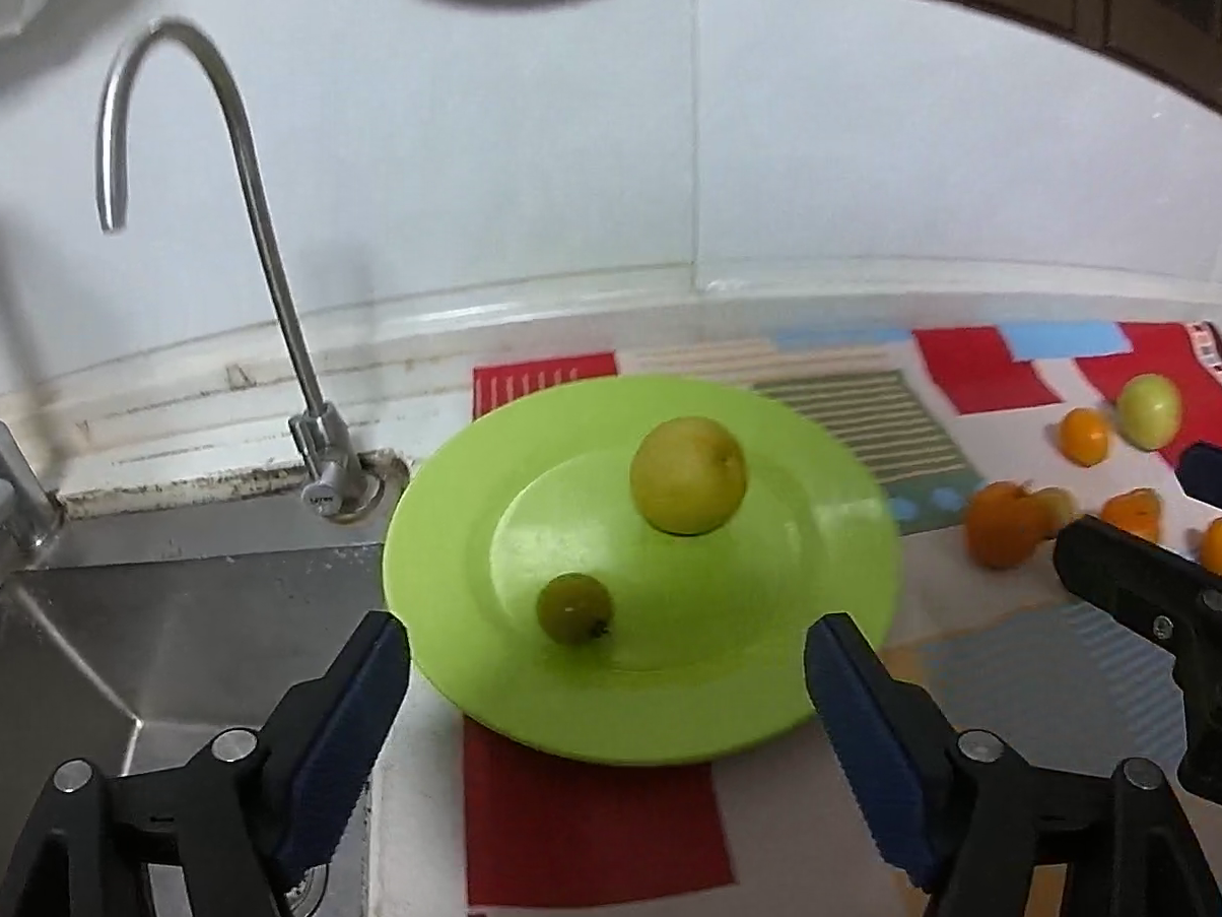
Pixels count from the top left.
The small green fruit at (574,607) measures 0.03 m across.
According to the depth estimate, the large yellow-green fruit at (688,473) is 0.26 m from the camera.
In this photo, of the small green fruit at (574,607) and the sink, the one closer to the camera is the small green fruit.
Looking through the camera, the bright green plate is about 0.24 m away.
